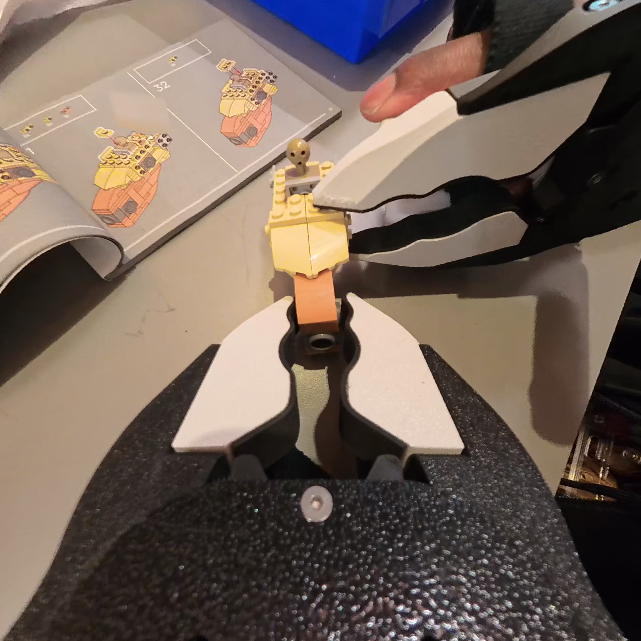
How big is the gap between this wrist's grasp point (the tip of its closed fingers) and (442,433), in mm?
91

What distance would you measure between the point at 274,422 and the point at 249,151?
184 millimetres

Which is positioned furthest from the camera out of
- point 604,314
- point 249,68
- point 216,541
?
point 249,68

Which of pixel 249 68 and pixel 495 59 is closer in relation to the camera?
pixel 495 59

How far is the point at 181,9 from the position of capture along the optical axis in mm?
218

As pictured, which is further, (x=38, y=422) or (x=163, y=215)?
(x=163, y=215)

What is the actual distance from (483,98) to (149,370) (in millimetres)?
174

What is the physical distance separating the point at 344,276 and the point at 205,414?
0.386 feet

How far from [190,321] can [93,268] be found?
64mm

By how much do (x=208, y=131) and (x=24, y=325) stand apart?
15.8 cm

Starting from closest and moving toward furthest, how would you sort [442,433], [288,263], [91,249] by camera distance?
[442,433]
[288,263]
[91,249]

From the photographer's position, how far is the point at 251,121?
0.189 m

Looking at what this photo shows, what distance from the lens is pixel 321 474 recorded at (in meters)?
0.134

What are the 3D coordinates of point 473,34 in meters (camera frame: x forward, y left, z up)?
(0.086, -0.049, 0.092)

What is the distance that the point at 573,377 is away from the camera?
160 mm

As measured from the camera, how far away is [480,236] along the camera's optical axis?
0.125 metres

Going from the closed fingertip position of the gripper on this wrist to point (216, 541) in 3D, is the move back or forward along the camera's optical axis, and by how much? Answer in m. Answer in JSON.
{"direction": "back", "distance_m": 0.099}

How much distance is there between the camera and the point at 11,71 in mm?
184

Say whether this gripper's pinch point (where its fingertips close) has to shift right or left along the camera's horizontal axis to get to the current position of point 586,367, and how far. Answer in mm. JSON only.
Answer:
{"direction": "right", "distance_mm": 162}

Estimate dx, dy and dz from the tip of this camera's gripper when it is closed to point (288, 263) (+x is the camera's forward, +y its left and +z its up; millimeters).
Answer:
(-29, 13, 13)

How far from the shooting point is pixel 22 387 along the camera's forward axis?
0.132m

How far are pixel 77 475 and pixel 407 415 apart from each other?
0.152 m

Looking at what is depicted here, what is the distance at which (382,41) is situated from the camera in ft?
0.749

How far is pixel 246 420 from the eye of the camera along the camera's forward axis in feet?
0.222

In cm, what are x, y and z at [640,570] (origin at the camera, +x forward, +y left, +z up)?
(12.7, -15.1, -11.8)

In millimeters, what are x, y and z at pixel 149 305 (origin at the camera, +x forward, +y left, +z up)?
(149, 95, 8)

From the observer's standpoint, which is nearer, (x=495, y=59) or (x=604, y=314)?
(x=495, y=59)
